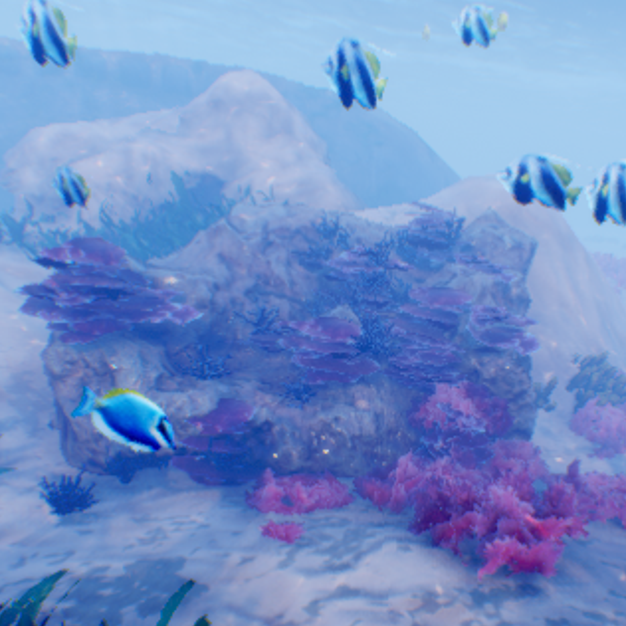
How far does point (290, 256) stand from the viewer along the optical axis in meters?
11.4

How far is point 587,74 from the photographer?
51.0 meters

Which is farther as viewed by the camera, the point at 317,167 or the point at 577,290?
the point at 317,167

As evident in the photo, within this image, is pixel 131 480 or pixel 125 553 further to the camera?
pixel 131 480

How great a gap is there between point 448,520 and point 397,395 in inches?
141

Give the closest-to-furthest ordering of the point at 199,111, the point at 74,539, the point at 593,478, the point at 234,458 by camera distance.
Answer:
the point at 74,539
the point at 593,478
the point at 234,458
the point at 199,111

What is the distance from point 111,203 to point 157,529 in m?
9.77

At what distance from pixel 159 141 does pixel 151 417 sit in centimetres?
1442

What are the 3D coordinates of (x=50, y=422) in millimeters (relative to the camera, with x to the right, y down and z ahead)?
(-3700, 1633, 9539)

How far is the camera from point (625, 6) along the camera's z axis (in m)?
30.8

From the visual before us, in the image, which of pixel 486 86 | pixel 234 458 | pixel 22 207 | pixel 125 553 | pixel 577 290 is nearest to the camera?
pixel 125 553

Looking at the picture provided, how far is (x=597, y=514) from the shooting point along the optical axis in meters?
7.03

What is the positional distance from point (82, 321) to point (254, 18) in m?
45.2

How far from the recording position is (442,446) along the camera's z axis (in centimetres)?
814

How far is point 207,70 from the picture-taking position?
23.4 metres

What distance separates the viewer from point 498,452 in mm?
8467

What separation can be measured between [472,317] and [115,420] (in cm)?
702

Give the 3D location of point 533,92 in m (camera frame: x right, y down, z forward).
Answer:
(23.52, -22.97, 66.24)

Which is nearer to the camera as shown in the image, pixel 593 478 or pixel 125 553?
pixel 125 553

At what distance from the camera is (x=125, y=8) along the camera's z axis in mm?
51989

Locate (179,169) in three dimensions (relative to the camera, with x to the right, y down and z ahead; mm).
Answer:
(-3057, -3326, 15894)

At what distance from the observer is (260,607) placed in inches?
189

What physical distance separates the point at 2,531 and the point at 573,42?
43505 mm
